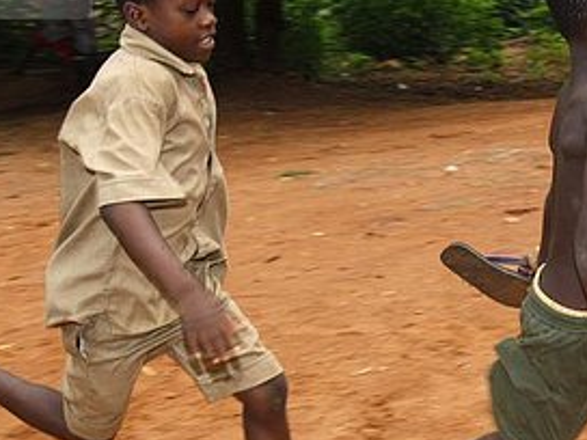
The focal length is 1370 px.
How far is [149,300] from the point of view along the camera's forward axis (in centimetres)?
310

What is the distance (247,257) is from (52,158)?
14.3 feet

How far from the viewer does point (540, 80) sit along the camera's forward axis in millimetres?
15161

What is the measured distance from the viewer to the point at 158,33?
10.1 feet

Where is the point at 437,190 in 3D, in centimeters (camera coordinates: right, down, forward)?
(81, -17, 775)

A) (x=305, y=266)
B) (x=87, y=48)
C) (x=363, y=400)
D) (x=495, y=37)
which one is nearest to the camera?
(x=363, y=400)

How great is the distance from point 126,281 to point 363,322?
230 cm

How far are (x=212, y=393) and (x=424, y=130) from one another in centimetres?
787

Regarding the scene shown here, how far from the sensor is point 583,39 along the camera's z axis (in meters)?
2.82

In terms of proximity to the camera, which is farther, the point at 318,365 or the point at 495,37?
the point at 495,37

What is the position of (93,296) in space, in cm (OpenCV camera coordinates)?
(-44, 17, 311)

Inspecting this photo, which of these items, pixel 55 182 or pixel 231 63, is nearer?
pixel 55 182

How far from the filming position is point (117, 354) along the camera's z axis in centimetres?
312

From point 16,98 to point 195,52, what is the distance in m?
10.9

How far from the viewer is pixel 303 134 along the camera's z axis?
37.0 ft

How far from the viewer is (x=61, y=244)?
321 centimetres

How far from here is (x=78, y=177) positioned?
3.14 m

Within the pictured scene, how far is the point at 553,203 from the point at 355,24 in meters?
14.3

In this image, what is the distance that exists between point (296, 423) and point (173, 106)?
1.60 metres

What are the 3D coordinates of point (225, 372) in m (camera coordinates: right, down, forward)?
(-0.15, 0.33, 3.02)

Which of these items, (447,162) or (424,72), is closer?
(447,162)

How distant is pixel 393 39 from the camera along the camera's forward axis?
55.2 ft

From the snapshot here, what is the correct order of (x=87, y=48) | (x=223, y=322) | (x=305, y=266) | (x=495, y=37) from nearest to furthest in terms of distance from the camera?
(x=223, y=322) < (x=305, y=266) < (x=87, y=48) < (x=495, y=37)
